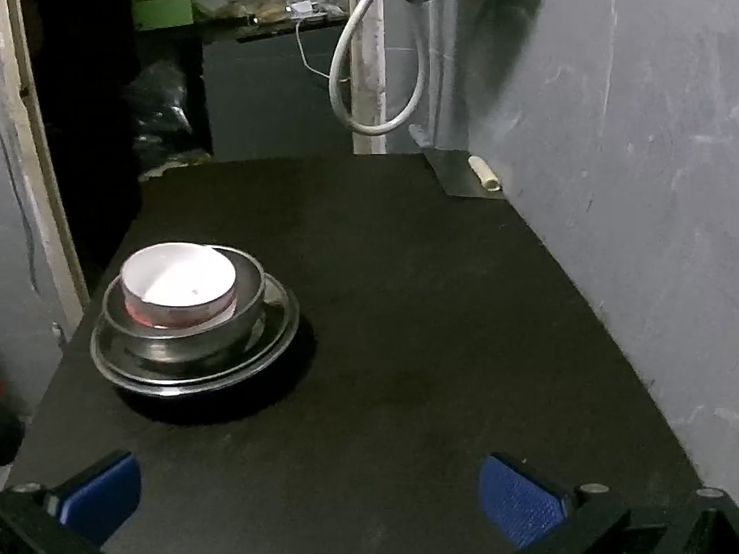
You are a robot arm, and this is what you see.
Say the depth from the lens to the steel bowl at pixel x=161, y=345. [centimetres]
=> Roughly 36.1 centimetres
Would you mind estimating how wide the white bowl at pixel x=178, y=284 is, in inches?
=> Roughly 3.3 inches
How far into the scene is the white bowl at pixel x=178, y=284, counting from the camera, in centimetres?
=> Roughly 37.7 centimetres
